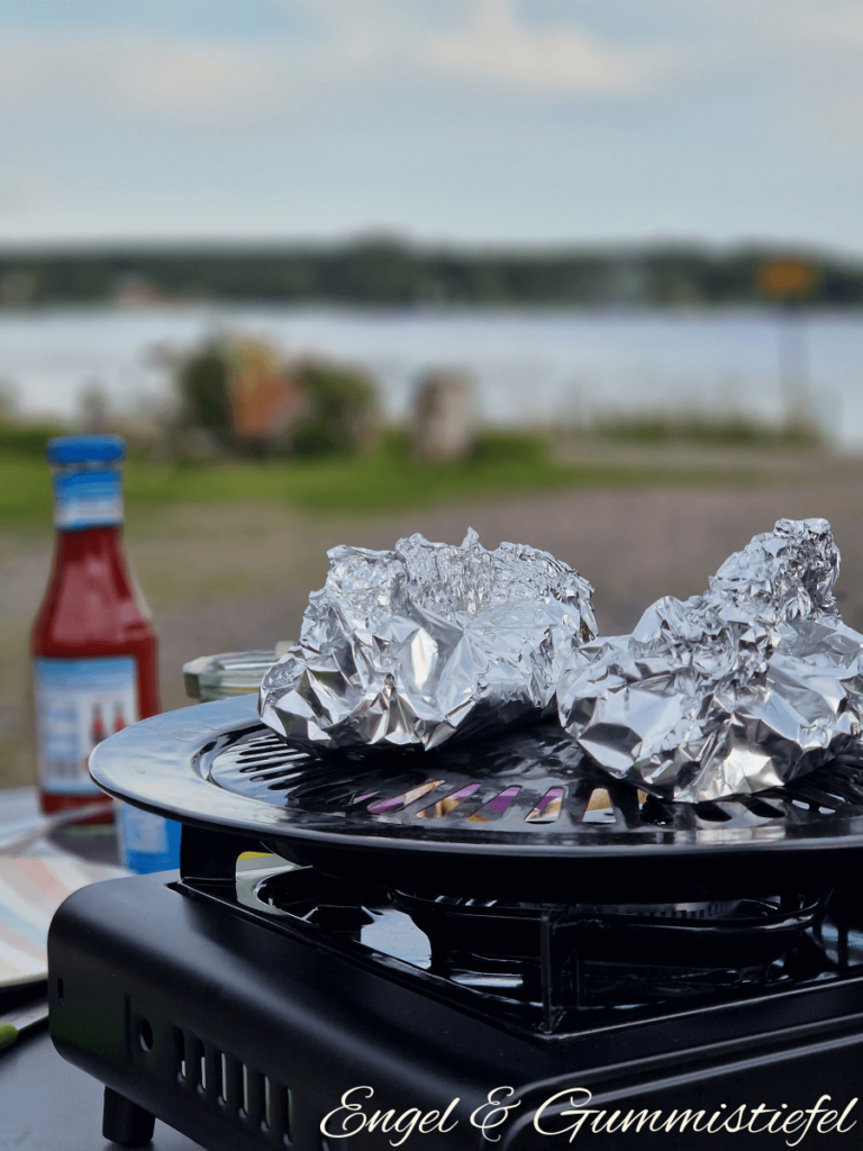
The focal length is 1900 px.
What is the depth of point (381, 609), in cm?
74.2
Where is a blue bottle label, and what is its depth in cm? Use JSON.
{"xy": [80, 715], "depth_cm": 100.8}
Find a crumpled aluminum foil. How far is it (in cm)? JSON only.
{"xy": [427, 644], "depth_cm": 72.8}
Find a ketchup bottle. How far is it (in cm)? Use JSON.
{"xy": [87, 625], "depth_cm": 104.1}
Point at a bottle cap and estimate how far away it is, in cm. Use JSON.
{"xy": [85, 449], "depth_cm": 102.6}
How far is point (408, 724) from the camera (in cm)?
71.0
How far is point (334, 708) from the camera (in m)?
0.714
